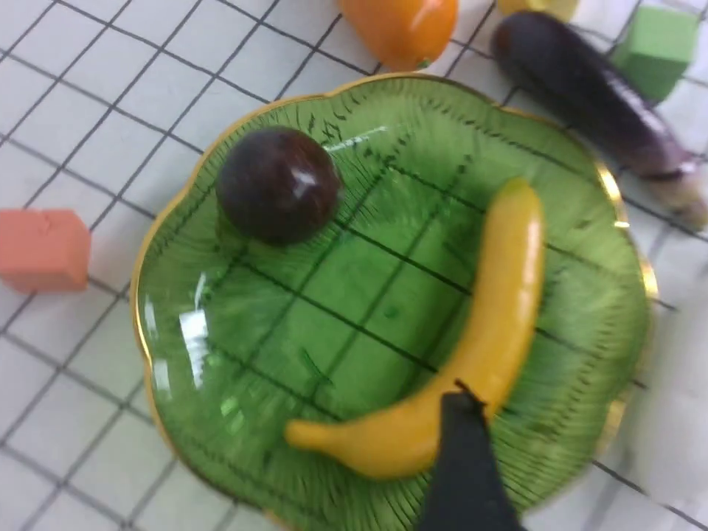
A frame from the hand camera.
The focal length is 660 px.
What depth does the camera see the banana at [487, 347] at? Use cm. 30.0
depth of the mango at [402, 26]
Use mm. 349
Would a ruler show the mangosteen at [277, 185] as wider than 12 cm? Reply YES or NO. NO
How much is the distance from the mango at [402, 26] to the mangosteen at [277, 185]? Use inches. 4.6
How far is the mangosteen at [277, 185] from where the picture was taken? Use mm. 301
